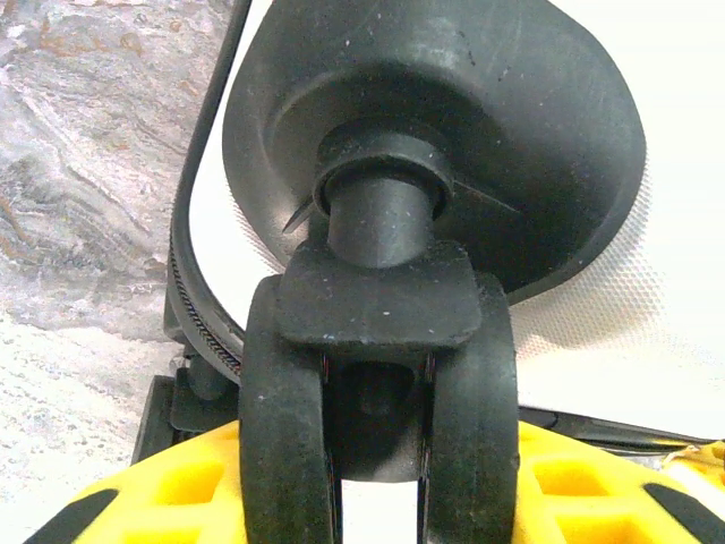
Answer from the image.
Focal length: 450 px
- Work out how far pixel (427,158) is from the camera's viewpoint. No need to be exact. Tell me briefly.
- Pixel (427,158) has a depth from the camera of 0.06 m.
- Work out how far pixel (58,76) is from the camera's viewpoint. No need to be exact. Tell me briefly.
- Pixel (58,76) has a depth from the camera of 0.27 m.
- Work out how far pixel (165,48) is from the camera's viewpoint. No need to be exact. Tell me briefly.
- Pixel (165,48) has a depth from the camera of 0.30 m.
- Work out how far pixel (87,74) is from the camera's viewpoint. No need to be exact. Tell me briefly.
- Pixel (87,74) has a depth from the camera of 0.27 m.
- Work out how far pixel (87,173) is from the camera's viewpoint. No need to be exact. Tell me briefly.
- Pixel (87,173) has a depth from the camera of 0.26 m.
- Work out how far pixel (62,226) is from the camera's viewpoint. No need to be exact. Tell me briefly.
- Pixel (62,226) has a depth from the camera of 0.25 m.
